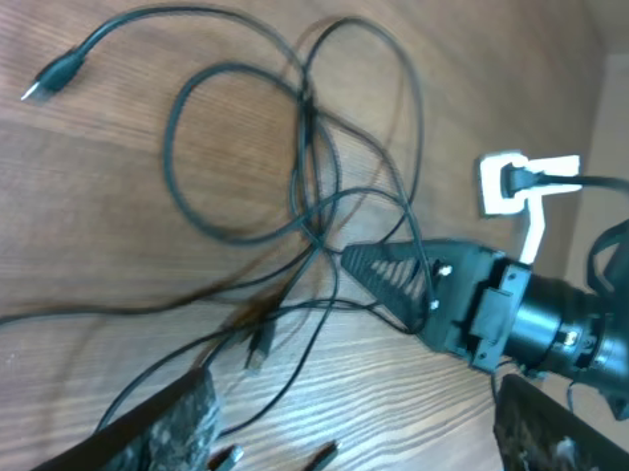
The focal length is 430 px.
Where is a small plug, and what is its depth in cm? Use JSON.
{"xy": [59, 72], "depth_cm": 18.0}
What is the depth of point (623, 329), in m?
0.239
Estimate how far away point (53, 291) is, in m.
0.193
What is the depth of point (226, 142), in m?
0.246
